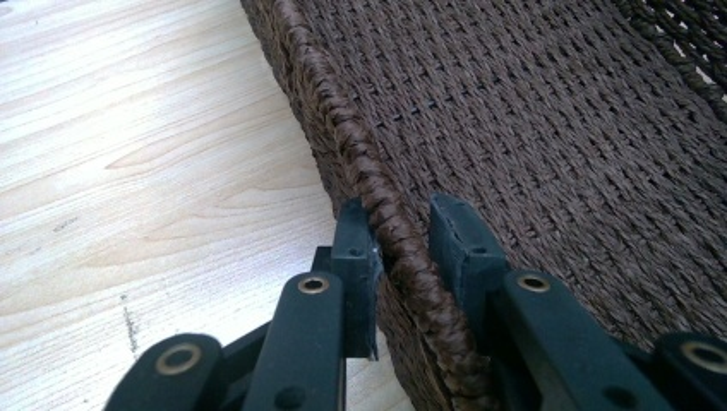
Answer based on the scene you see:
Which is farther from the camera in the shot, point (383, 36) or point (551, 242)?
point (383, 36)

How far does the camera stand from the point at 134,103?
0.239 m

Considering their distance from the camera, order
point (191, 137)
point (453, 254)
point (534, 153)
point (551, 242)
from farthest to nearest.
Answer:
point (191, 137)
point (534, 153)
point (551, 242)
point (453, 254)

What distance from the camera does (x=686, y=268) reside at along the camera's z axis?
18.1 cm

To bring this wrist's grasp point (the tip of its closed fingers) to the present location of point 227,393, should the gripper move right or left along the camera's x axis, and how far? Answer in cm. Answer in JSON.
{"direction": "left", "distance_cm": 3.2}

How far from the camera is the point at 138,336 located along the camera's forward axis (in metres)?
0.180

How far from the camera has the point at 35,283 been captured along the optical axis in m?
0.190

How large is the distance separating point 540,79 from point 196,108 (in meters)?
0.218

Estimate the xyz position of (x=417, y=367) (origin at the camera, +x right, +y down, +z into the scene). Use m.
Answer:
(0.016, 0.049, 0.112)

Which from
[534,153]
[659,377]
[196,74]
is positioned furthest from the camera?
[196,74]

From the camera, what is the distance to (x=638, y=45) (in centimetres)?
24.2

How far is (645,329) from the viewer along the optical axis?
0.169 meters

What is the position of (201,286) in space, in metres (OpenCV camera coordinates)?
(-0.083, 0.042, 0.190)

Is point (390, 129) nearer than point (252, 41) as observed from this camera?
Yes

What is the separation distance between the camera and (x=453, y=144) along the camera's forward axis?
21.0cm

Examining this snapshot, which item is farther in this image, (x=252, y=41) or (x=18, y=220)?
(x=252, y=41)

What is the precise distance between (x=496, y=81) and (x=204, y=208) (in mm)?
191

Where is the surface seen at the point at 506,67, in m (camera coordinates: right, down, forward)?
(0.091, -0.088, 0.236)

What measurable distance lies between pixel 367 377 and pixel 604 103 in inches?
8.21

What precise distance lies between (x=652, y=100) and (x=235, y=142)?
255 millimetres

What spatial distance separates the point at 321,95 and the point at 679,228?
0.200m

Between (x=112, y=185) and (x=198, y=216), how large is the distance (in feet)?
0.186

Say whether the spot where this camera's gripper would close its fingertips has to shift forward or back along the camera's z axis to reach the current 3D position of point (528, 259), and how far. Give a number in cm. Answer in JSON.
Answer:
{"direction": "forward", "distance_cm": 7.0}

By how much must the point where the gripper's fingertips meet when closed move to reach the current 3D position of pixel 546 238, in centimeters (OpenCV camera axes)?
(8.3, 0.9, 7.4)

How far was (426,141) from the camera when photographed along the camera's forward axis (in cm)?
21.1

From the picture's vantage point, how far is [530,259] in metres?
0.184

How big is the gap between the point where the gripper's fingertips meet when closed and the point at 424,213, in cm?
8.4
